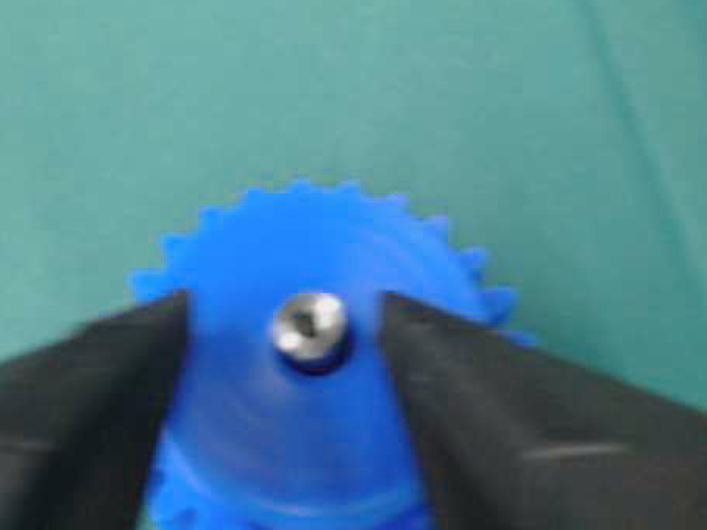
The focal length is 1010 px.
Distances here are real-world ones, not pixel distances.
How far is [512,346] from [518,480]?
0.027 meters

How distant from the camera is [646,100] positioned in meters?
0.245

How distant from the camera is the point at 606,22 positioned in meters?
0.254

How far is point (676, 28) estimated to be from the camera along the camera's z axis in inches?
10.00

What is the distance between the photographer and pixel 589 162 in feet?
0.778

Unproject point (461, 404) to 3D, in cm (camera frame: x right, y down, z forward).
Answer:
(1.3, 1.7, 12.2)

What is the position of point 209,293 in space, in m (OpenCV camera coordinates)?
(-0.025, 0.005, 0.173)

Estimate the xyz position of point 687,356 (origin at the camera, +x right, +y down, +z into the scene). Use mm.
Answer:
(70, 19, 217)

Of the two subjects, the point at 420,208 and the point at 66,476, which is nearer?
the point at 66,476

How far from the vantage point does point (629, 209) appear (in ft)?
0.762

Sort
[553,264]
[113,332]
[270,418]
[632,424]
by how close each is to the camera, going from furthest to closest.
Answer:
[553,264], [270,418], [113,332], [632,424]

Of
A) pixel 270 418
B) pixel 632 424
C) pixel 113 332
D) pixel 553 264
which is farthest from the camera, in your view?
pixel 553 264

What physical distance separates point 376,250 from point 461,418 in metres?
0.060

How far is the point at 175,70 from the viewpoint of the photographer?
0.247 meters

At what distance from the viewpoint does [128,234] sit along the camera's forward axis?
0.228 metres

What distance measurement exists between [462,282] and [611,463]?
3.31 inches

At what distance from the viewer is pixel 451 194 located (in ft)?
0.765

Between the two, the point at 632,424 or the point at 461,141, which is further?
the point at 461,141

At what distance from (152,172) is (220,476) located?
9.7cm

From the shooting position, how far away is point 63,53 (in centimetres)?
24.8

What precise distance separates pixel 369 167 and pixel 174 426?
0.094m

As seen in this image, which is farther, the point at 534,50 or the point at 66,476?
the point at 534,50

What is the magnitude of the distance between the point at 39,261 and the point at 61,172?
0.023 meters
